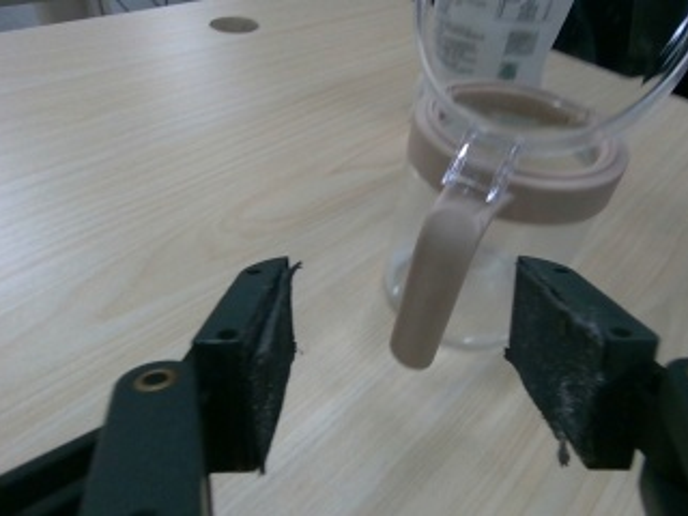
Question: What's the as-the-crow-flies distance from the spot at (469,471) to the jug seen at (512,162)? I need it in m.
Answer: 0.113 meters.

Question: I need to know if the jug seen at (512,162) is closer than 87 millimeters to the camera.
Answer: No.

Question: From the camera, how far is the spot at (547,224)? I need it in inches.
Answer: 6.1 inches.

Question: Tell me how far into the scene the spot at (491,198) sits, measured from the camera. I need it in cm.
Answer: 14.0 centimeters.

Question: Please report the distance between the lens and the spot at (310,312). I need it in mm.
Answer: 219 millimeters.

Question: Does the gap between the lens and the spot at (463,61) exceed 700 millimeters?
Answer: No.

